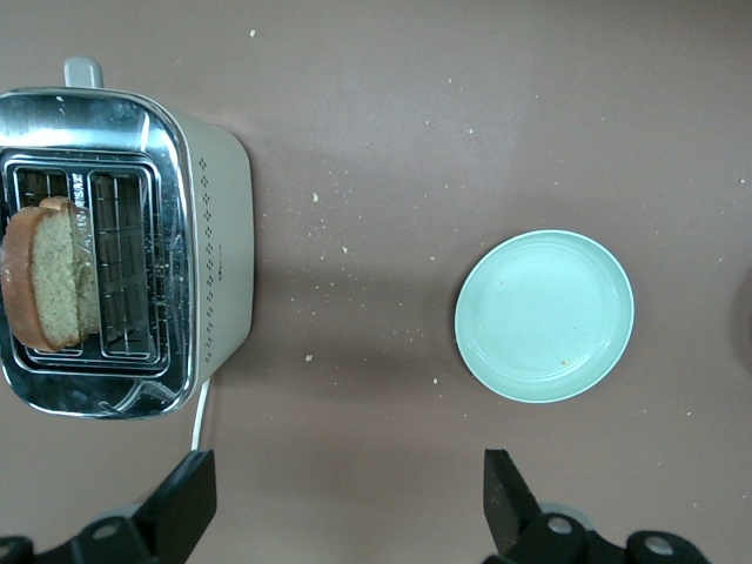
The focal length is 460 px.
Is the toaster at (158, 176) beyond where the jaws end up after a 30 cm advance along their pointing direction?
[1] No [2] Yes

1

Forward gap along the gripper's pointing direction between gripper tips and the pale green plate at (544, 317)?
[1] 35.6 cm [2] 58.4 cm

1

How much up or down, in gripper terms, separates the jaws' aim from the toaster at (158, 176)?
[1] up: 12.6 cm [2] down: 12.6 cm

1

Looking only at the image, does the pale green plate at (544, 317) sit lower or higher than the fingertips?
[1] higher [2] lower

1

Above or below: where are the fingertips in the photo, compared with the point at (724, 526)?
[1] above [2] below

1

